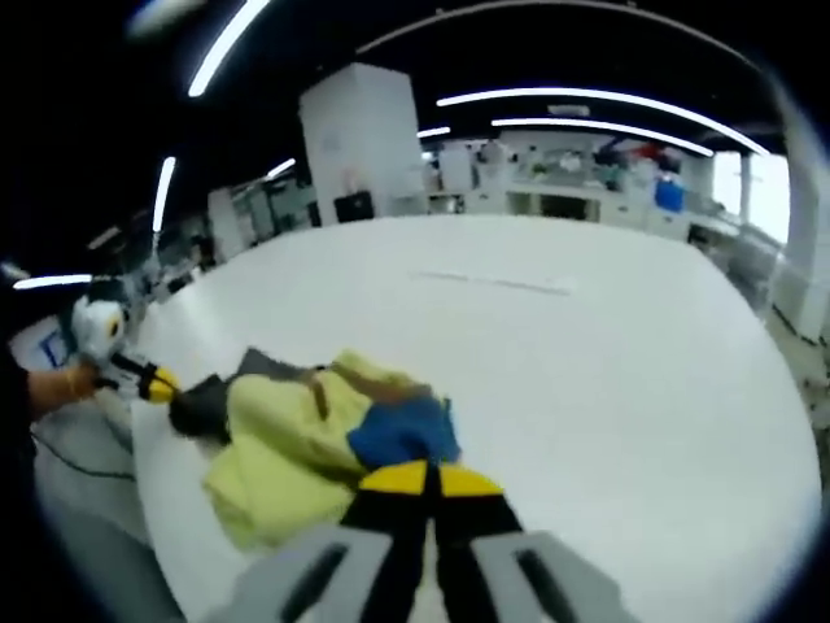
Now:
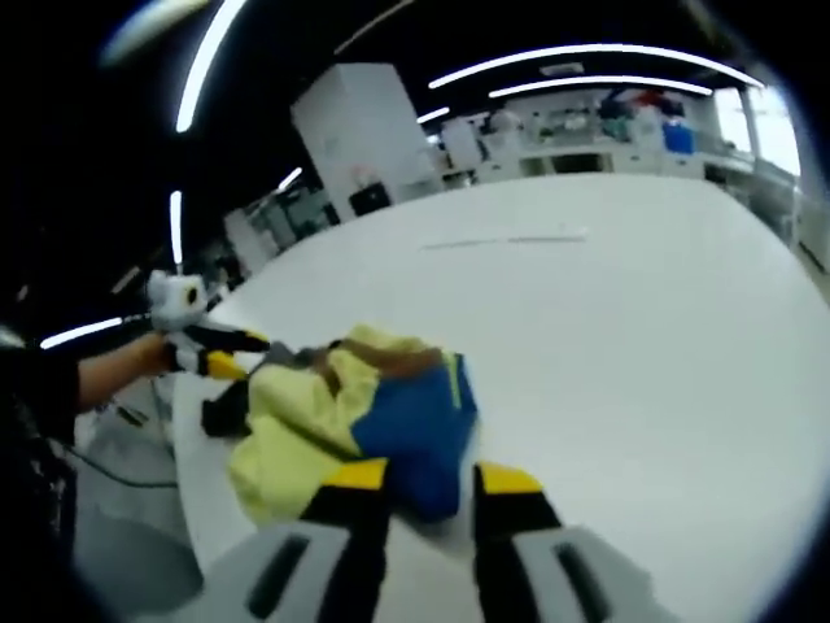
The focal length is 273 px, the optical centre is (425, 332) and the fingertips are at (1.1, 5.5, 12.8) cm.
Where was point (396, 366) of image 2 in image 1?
[384, 395]
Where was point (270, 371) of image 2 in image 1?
[250, 382]
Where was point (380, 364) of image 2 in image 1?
[368, 391]
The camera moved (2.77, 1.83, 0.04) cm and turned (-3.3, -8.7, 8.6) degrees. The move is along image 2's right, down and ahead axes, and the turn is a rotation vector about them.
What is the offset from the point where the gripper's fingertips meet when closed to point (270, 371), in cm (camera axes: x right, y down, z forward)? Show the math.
In image 1: (250, 382)
Lens distortion: too large to triangulate
Estimated depth ≈ 20.4 cm
Right of the camera ≈ -13.2 cm
Down from the camera ≈ 3.3 cm
From the fingertips = (right, down, depth) − fingertips = (-13.2, 3.3, 20.4) − (1.1, 5.5, 12.8) = (-14.3, -2.2, 7.6) cm
Between the fingers? no
